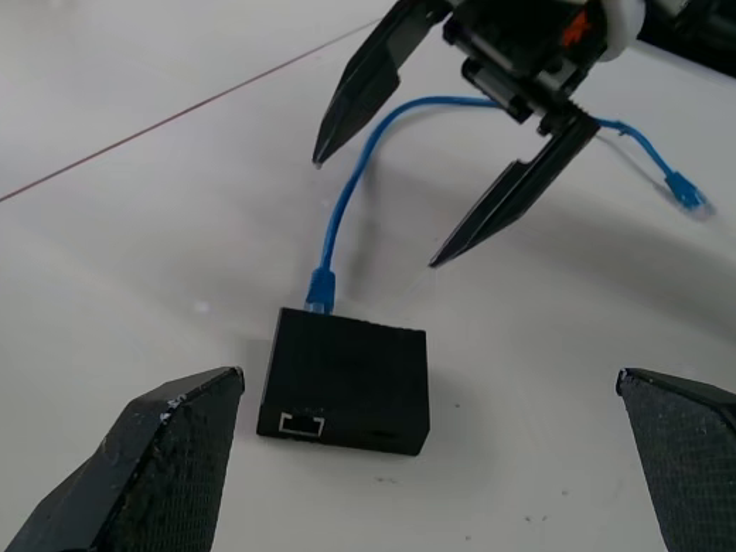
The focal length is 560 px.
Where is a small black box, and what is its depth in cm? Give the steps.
Pixel: (347, 381)
Endpoints: (269, 371), (428, 396)
Span in pixels = sqrt((428 - 269)^2 + (396 - 371)^2) = 161 px
True span ≈ 5.2 cm
Distance from the camera = focal length * true span / span in pixels = 560 * 5.2 / 161 = 18.1 cm
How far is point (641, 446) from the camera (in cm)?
9.3
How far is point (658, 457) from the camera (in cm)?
8.8
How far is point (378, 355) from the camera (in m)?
0.190
